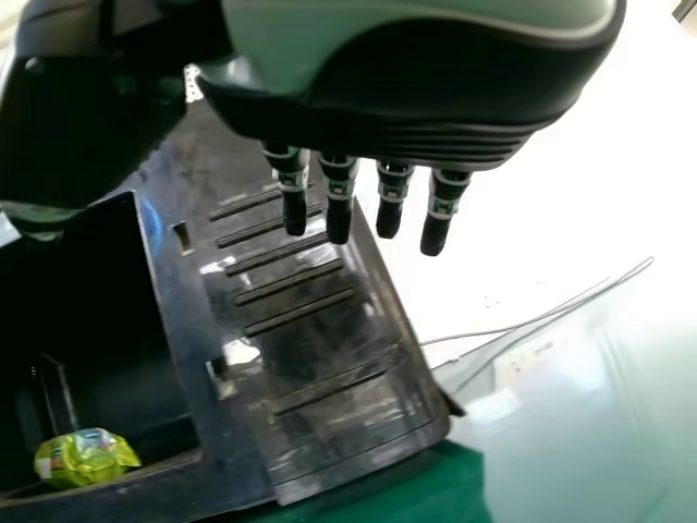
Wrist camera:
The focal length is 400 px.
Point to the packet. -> (85, 457)
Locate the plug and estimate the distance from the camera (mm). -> There isn't a plug in this view.
